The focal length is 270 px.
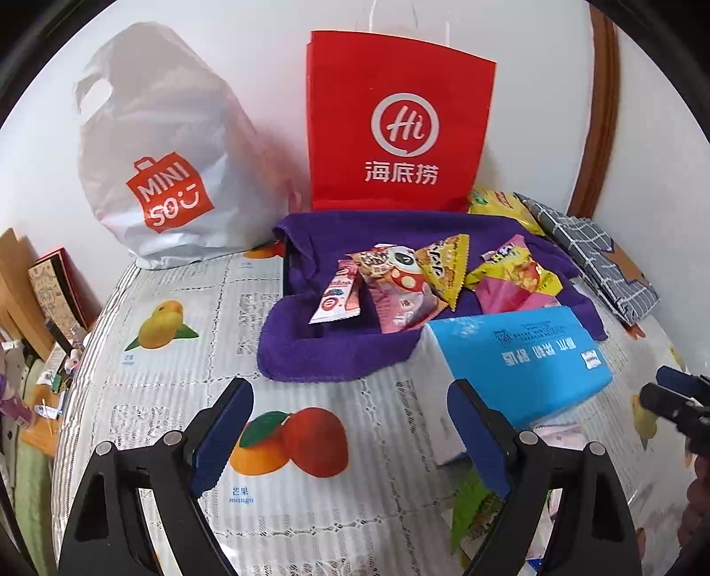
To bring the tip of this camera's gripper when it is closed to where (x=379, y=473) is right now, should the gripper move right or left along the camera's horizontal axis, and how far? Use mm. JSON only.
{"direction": "right", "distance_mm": 19}

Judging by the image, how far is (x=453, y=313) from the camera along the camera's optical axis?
248 mm

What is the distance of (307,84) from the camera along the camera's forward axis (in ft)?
0.729

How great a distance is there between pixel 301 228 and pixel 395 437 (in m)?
0.248

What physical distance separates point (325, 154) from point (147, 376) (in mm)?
300

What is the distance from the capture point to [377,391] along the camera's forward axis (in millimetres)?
197

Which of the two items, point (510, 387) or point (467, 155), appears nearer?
point (510, 387)

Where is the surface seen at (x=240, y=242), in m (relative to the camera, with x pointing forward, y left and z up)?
(0.309, 0.134, 0.080)

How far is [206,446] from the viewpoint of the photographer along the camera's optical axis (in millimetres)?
68

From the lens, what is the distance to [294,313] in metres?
0.203

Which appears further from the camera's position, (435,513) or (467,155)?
(467,155)

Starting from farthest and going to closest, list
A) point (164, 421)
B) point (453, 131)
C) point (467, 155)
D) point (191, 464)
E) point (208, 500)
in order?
point (467, 155)
point (453, 131)
point (164, 421)
point (208, 500)
point (191, 464)

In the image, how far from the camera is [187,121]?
176mm

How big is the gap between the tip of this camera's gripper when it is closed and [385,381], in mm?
80

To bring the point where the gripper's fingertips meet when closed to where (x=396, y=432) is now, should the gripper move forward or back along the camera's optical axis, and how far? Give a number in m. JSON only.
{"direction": "forward", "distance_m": 0.043}

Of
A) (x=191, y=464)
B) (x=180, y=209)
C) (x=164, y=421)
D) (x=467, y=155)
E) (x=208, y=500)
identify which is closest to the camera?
(x=191, y=464)

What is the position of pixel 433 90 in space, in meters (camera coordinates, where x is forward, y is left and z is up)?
(0.232, -0.097, 0.255)

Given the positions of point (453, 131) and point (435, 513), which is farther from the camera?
point (453, 131)

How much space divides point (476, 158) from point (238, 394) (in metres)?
0.376

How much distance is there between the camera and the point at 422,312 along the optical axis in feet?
0.729

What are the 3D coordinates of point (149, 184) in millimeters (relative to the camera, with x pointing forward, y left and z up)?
(216, 220, 135)

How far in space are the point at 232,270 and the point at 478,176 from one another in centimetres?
46.8

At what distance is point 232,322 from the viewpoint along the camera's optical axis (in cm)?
23.8

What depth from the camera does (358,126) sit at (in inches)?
10.36

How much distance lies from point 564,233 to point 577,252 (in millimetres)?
41

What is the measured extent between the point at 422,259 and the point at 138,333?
0.996 feet

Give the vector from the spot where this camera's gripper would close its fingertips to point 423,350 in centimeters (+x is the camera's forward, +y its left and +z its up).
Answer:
(5.2, -5.0, 0.5)
